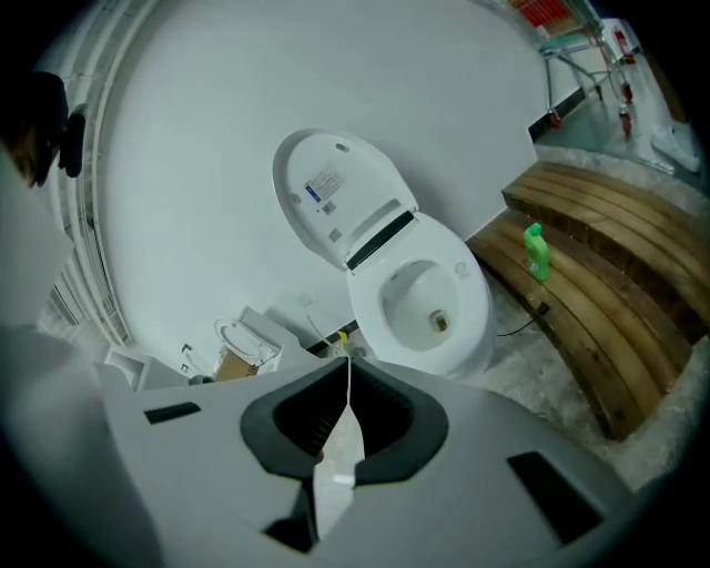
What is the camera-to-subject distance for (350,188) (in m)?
0.579

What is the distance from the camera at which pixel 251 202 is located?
2.163 feet

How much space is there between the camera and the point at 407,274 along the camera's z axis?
1.948 feet

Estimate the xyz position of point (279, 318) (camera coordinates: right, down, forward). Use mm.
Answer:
(-492, 260, 1077)

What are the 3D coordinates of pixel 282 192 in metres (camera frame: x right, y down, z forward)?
(-0.273, -0.351, 0.595)

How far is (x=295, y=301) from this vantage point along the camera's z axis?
0.989m

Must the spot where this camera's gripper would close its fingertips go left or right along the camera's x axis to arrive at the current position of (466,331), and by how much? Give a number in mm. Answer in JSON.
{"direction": "right", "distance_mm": 226}

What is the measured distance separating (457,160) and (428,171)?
151 millimetres

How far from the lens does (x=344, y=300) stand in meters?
0.995

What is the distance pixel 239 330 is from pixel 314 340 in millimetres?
532

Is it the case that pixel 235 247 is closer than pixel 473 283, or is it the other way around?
pixel 473 283

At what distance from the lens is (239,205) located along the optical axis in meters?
0.664

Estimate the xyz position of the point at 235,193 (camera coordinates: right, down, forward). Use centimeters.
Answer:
(-53.1, -40.1, 63.2)

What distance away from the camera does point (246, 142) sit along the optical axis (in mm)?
516

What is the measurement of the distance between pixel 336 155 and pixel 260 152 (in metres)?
0.331

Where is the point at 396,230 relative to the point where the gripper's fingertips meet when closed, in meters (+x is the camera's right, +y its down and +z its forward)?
(0.162, -0.227, 0.446)

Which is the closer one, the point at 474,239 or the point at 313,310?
the point at 474,239

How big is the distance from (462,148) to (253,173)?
90.7 cm

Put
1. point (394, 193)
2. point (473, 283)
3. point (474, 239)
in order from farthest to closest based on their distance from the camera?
point (474, 239)
point (394, 193)
point (473, 283)

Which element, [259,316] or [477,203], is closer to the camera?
[477,203]

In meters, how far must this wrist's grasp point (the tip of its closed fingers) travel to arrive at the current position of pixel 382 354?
0.313

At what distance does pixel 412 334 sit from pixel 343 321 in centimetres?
58.4

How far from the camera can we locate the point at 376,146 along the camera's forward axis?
554 mm

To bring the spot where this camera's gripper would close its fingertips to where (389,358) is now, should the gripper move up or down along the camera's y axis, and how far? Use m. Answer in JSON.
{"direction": "down", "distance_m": 0.127}

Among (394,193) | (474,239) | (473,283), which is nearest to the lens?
(473,283)

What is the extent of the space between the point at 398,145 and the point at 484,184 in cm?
45.4

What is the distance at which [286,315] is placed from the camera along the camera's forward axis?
1060 millimetres
